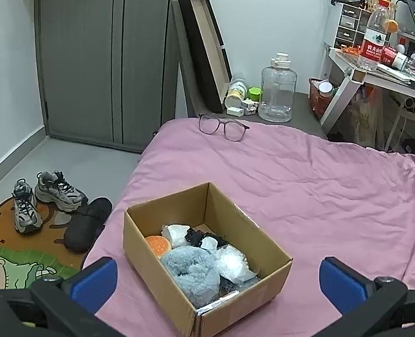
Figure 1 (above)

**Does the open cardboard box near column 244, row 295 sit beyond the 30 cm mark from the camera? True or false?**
True.

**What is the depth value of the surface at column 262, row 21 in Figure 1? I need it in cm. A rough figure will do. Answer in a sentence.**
The distance from the camera to the surface at column 262, row 21 in Figure 1 is 121 cm.

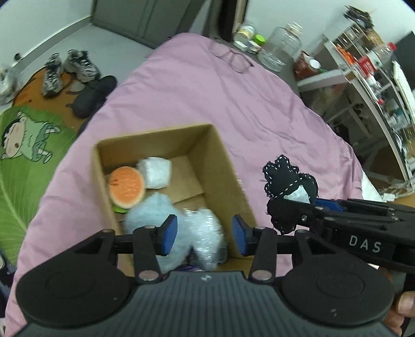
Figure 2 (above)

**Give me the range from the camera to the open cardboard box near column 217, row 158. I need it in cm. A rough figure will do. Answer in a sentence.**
The camera is separated from the open cardboard box near column 217, row 158 by 26 cm.

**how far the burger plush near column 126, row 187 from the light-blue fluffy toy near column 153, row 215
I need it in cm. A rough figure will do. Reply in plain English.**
Straight-line distance, the burger plush near column 126, row 187 to the light-blue fluffy toy near column 153, row 215: 6 cm.

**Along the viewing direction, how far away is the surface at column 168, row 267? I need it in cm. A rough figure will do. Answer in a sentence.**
Seen from the camera, the surface at column 168, row 267 lies at a depth of 20 cm.

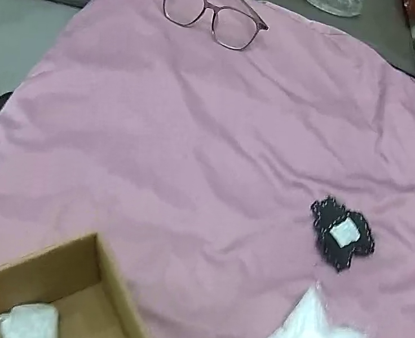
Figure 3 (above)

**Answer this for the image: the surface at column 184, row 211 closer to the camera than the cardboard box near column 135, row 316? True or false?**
False.

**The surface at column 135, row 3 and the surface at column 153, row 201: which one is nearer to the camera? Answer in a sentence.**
In the depth comparison of the surface at column 135, row 3 and the surface at column 153, row 201, the closer one is the surface at column 153, row 201.

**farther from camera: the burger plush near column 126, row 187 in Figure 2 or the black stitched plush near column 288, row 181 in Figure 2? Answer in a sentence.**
From the camera's viewpoint, the farther of the burger plush near column 126, row 187 in Figure 2 and the black stitched plush near column 288, row 181 in Figure 2 is the burger plush.

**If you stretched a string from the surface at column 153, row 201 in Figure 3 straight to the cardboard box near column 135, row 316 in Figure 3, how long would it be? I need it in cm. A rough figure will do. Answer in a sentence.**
The distance from the surface at column 153, row 201 in Figure 3 to the cardboard box near column 135, row 316 in Figure 3 is 16 cm.

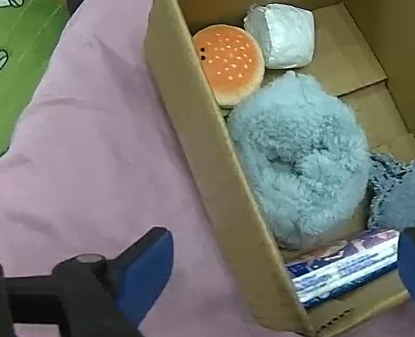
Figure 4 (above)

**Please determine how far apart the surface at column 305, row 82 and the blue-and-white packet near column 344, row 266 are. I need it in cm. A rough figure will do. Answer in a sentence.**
The direct distance between the surface at column 305, row 82 and the blue-and-white packet near column 344, row 266 works out to 11 cm.

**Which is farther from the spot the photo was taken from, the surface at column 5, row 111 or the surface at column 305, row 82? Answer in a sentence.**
Between the surface at column 5, row 111 and the surface at column 305, row 82, the more distant from the lens is the surface at column 5, row 111.

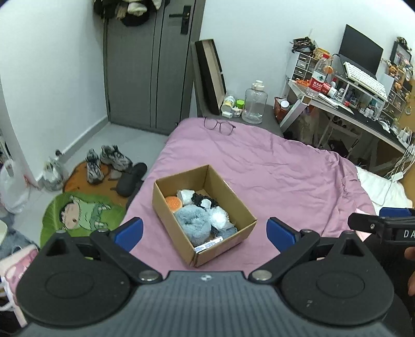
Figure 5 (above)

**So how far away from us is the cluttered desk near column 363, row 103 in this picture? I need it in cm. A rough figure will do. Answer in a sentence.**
Relative to the camera, the cluttered desk near column 363, row 103 sits at a depth of 91 cm.

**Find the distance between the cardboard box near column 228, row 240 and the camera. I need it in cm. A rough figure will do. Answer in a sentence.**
The z-distance from the camera to the cardboard box near column 228, row 240 is 37 cm.

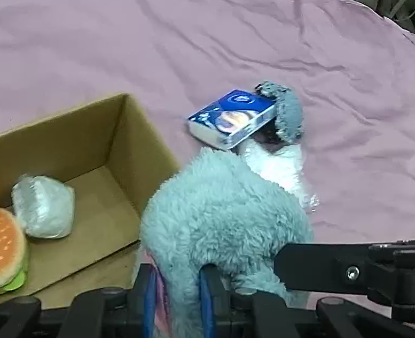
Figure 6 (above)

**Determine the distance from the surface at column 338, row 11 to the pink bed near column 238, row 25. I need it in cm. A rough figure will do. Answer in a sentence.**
The vector from the surface at column 338, row 11 to the pink bed near column 238, row 25 has a length of 22 cm.

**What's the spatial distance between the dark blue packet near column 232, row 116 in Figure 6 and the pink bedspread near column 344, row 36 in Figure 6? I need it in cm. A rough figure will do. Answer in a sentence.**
The estimated distance from the pink bedspread near column 344, row 36 in Figure 6 to the dark blue packet near column 232, row 116 in Figure 6 is 31 cm.

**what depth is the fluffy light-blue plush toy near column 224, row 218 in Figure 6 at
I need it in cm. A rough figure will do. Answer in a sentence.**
The depth of the fluffy light-blue plush toy near column 224, row 218 in Figure 6 is 15 cm.

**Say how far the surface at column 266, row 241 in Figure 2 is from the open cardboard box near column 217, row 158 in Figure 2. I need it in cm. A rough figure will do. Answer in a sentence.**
distance from the surface at column 266, row 241 in Figure 2 to the open cardboard box near column 217, row 158 in Figure 2 is roughly 18 cm

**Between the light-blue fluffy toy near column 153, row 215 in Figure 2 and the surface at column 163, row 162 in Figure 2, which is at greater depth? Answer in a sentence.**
Between the light-blue fluffy toy near column 153, row 215 in Figure 2 and the surface at column 163, row 162 in Figure 2, the object deeper in the scene is the surface at column 163, row 162 in Figure 2.

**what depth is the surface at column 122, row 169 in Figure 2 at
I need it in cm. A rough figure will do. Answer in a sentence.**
Looking through the camera, the surface at column 122, row 169 in Figure 2 is about 24 cm away.

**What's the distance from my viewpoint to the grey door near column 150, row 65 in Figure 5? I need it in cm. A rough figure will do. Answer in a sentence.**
Measured from the camera, the grey door near column 150, row 65 in Figure 5 is 123 cm away.

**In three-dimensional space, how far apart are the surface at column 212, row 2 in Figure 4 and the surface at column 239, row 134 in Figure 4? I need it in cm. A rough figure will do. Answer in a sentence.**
The direct distance between the surface at column 212, row 2 in Figure 4 and the surface at column 239, row 134 in Figure 4 works out to 9 cm.

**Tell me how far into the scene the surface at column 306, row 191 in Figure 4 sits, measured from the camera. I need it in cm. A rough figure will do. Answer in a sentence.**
Seen from the camera, the surface at column 306, row 191 in Figure 4 lies at a depth of 25 cm.

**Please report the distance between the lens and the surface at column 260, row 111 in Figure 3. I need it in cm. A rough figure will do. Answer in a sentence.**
The surface at column 260, row 111 in Figure 3 sits 46 cm from the camera.

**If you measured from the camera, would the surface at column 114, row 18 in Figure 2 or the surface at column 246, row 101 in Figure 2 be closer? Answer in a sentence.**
Checking the surface at column 114, row 18 in Figure 2 against the surface at column 246, row 101 in Figure 2, the one with less depth is the surface at column 246, row 101 in Figure 2.

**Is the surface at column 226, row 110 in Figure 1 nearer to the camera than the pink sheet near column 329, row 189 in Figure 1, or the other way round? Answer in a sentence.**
When the pink sheet near column 329, row 189 in Figure 1 and the surface at column 226, row 110 in Figure 1 are compared by distance to the camera, the closer is the pink sheet near column 329, row 189 in Figure 1.

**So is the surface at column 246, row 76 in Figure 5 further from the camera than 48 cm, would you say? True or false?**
True.

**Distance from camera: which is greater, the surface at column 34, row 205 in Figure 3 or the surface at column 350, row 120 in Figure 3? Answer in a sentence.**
Given the surface at column 34, row 205 in Figure 3 and the surface at column 350, row 120 in Figure 3, the farther one from the lens is the surface at column 350, row 120 in Figure 3.

